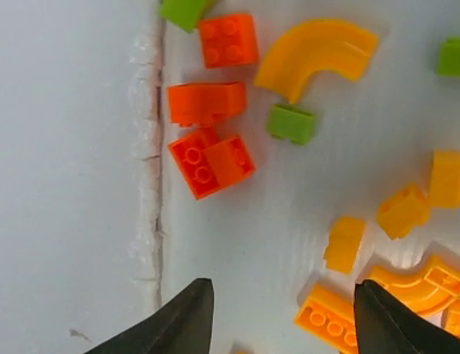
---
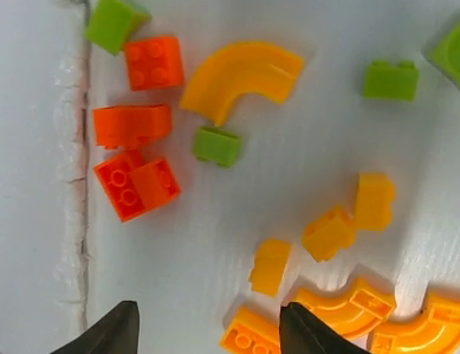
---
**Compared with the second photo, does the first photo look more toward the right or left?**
left

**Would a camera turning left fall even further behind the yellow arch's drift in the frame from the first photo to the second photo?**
no

